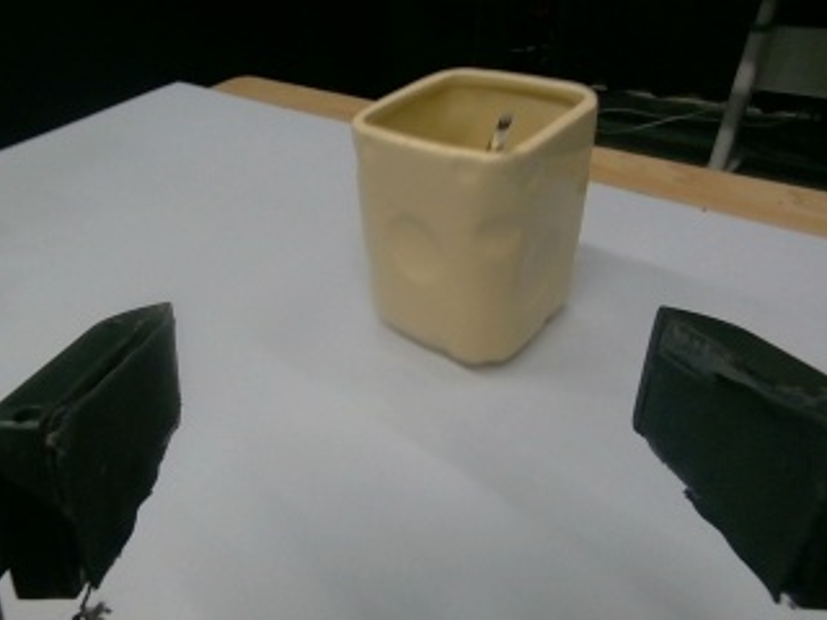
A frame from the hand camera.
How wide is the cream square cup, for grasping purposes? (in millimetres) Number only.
99
